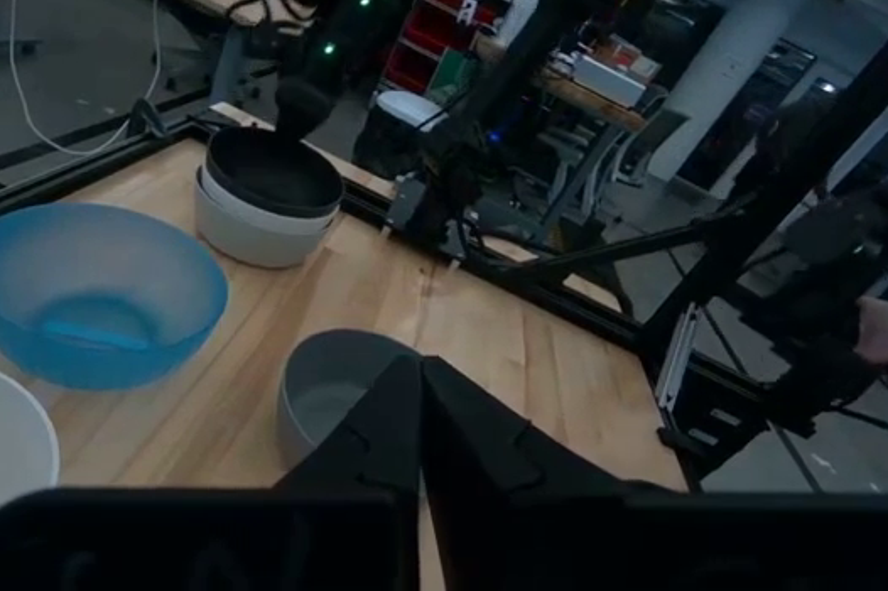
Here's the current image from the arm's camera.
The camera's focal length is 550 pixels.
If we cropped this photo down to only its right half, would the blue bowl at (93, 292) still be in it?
no
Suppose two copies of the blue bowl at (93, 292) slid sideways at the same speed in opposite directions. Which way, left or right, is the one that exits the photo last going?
right
